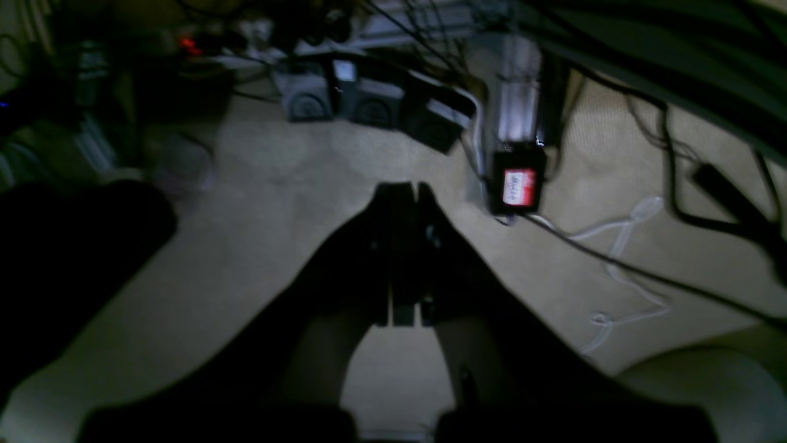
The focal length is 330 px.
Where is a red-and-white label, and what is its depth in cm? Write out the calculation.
Location: (519, 188)
Edge pixels: (519, 168), (519, 206)
Apparent span = 206 - 168 = 38 px
Physical span: about 7.8 cm
Depth = focal length * physical span / apparent span = 330 * 7.8 / 38 = 67.7 cm
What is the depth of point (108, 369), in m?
1.105
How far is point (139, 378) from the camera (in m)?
1.127
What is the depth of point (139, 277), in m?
0.904
